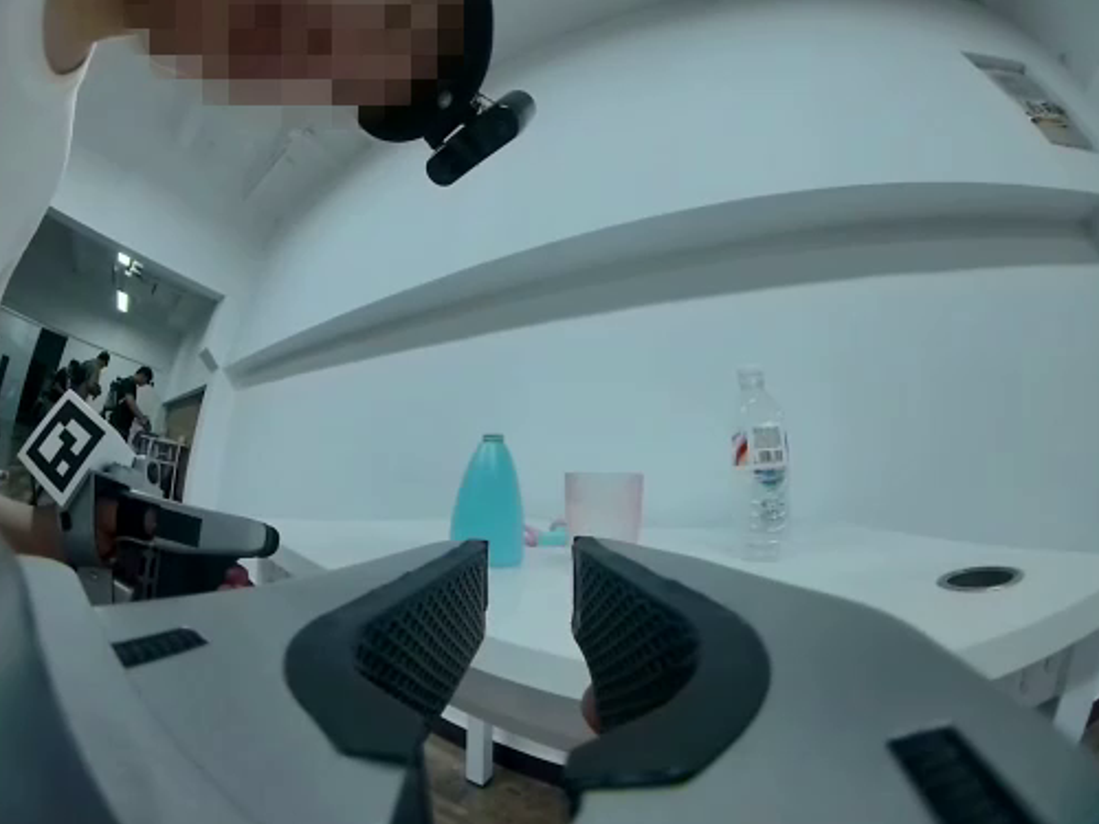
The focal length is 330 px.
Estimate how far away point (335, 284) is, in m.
1.54
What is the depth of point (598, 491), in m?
0.28
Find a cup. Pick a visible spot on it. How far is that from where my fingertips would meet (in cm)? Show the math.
Where the fingertips would meet: at (504, 532), depth ≈ 10.7 cm
Cup: at (605, 502), depth ≈ 27.9 cm
Ahead = object depth - fingertip depth = 27.9 - 10.7 = 17.2 cm
Right of the fingertips ≈ 7.8 cm
Down from the fingertips ≈ 5.8 cm
Distance = sqrt(ahead^2 + right^2 + down^2) = sqrt(17.2^2 + 7.8^2 + 5.8^2) = 19.8 cm
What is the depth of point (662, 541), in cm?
48.4
